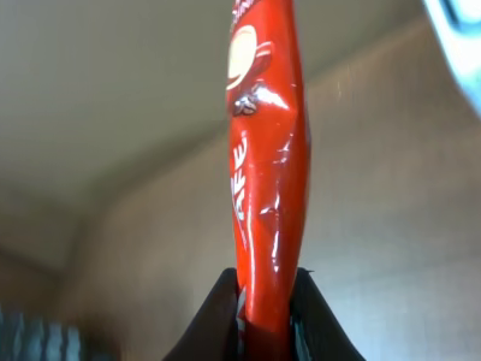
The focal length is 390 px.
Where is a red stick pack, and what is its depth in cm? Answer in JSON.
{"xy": [268, 137], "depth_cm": 8.5}
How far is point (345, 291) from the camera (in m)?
0.28
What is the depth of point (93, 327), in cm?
54.1
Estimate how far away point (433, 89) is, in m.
0.32
